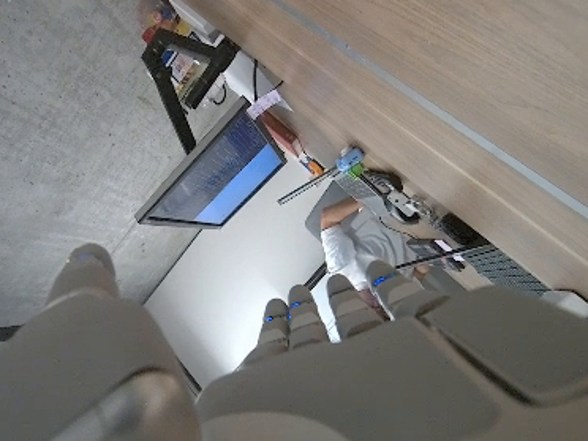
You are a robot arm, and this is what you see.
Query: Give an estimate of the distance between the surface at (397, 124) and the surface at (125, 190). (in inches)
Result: 60 inches.
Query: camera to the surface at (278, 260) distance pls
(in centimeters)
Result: 258 centimeters.
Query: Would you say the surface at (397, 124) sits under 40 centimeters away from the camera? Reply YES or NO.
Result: NO.
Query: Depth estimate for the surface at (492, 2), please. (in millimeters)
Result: 282 millimeters.
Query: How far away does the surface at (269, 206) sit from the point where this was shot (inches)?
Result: 105 inches.
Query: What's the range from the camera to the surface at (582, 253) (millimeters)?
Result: 474 millimeters.
